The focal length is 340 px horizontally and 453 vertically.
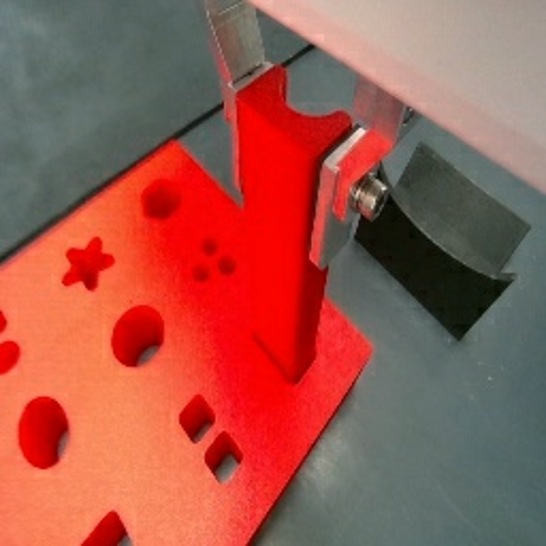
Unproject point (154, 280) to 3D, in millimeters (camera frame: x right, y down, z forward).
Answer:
(-84, 3, 250)

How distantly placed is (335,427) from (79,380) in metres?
0.18

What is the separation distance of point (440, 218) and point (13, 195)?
419 mm

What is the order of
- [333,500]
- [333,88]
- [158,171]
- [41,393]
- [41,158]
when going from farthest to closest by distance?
[333,88] > [41,158] > [158,171] > [333,500] > [41,393]

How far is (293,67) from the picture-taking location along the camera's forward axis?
462 millimetres

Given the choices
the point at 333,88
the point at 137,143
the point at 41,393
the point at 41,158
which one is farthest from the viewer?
the point at 333,88

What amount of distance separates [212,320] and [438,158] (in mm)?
265

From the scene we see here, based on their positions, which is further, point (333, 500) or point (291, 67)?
point (291, 67)

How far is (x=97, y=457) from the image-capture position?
19.6 cm

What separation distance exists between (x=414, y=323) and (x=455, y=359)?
0.04m

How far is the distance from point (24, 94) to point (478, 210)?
441 mm

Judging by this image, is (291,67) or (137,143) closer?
(137,143)

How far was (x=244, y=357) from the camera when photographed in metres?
0.23

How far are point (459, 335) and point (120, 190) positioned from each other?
309mm

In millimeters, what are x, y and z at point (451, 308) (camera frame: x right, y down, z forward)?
(158, 21, 284)

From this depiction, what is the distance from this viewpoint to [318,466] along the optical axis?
245 mm

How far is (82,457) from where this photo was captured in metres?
0.20

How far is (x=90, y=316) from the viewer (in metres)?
0.23

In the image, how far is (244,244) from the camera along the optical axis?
0.27 meters

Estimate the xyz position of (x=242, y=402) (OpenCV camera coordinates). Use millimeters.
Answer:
(-16, 61, 214)

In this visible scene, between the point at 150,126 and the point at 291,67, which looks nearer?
the point at 150,126

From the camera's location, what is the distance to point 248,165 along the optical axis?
0.451 feet

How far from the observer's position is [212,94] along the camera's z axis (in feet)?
1.32
